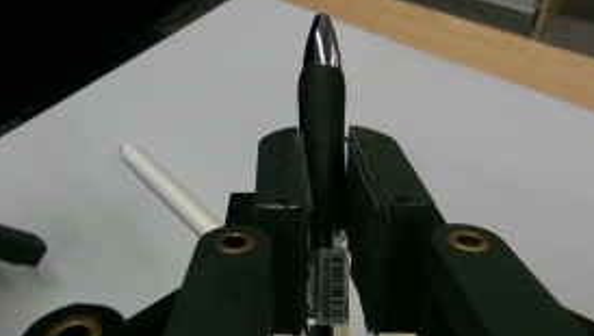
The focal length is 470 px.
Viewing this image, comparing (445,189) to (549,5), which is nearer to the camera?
(445,189)

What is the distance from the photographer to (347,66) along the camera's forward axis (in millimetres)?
426

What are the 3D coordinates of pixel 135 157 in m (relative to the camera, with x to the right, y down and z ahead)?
(-0.126, -0.009, 0.362)

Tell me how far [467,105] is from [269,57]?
7.31 inches

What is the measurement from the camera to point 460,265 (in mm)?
62

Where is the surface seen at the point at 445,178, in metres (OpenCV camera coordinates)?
(0.102, 0.007, 0.330)

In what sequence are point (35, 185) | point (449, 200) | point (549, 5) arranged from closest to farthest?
point (449, 200), point (35, 185), point (549, 5)

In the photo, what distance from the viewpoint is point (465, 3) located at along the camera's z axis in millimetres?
1400

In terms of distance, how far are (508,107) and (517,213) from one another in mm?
102

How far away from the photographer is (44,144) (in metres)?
0.402

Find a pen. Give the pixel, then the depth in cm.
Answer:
(319,100), 9.1 cm

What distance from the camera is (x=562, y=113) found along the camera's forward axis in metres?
0.357

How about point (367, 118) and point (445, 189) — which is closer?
point (445, 189)

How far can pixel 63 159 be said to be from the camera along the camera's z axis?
386 mm

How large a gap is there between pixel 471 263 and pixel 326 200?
1.26 inches

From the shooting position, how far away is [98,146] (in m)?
0.392

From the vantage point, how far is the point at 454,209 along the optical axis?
1.025ft

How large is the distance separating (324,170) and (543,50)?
1.409ft
